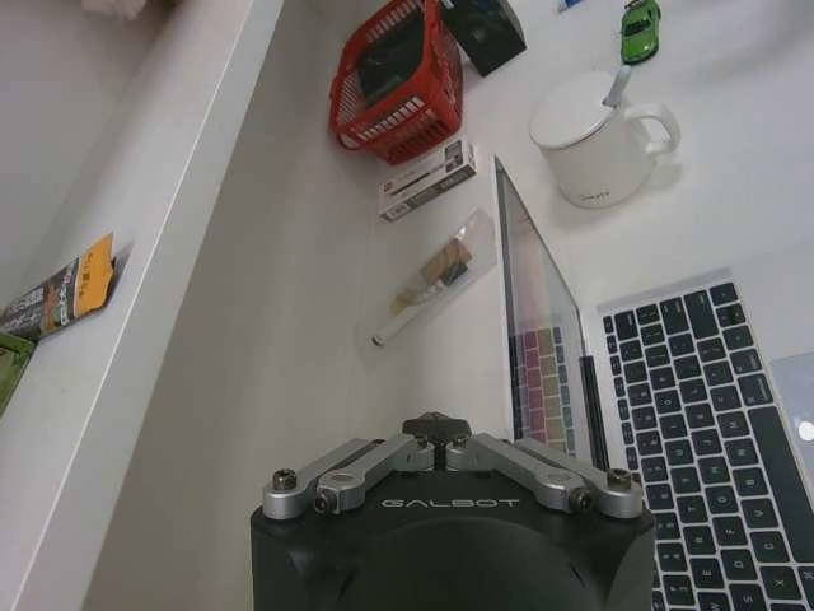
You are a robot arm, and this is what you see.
**Question:** Which one is more in the foreground, the red basket or the laptop?
**Answer:** the laptop

**Question:** Ranking the tiny green toy car and the small box located at [448, 166] by distance from the camera, which comes out farther?
**Answer:** the small box

**Question:** If you measured the small box located at [448, 166] with a tape, what would you get along its longest side?
**Answer:** 15.1 cm

